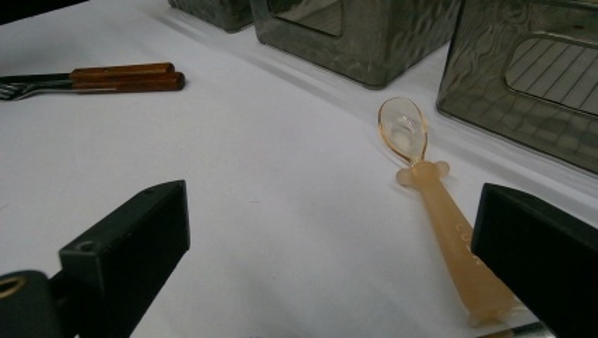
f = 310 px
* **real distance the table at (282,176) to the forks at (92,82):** 0.20 metres
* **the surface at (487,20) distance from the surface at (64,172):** 0.27 metres
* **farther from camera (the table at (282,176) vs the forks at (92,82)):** The forks
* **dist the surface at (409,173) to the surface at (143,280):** 0.14 metres
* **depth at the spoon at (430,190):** 0.15 metres
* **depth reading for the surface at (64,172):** 0.20 metres
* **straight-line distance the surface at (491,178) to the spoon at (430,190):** 0.04 metres
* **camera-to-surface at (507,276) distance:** 0.08 metres
